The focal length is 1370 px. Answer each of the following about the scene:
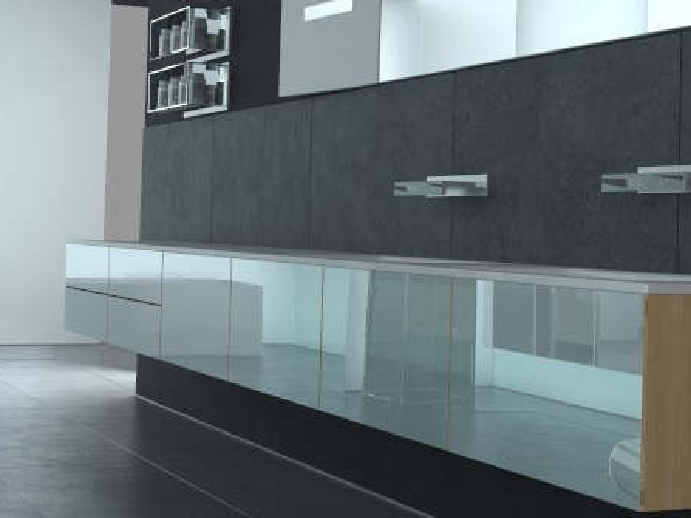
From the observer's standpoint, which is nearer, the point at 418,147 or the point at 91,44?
the point at 418,147

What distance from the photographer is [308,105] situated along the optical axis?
697cm

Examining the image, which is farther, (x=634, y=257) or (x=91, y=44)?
(x=91, y=44)

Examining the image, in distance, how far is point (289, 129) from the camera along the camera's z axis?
7.17m

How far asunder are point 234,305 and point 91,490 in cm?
109

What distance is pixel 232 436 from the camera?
7.83m

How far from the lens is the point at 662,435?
343 cm

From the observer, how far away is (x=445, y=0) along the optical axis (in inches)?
224

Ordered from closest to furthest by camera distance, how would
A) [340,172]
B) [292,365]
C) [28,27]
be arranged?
[292,365]
[340,172]
[28,27]

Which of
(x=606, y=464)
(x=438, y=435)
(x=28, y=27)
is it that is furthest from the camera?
(x=28, y=27)

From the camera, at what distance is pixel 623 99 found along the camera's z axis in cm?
465

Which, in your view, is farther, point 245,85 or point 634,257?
point 245,85

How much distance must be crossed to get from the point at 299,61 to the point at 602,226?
2.54m

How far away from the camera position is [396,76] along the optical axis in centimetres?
607

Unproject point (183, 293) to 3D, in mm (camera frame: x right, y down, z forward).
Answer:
(-766, 158, 6457)

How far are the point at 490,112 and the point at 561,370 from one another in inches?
75.1

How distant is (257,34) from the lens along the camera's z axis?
7.65 metres

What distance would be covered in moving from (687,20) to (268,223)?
11.4 ft

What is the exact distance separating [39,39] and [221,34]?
5.49 metres

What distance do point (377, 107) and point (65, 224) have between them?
7458 mm

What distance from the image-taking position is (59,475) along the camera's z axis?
6.47 metres

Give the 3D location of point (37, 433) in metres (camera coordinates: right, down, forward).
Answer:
(-1.72, 0.98, 7.69)

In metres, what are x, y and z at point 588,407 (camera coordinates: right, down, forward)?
(0.63, 0.38, 3.60)
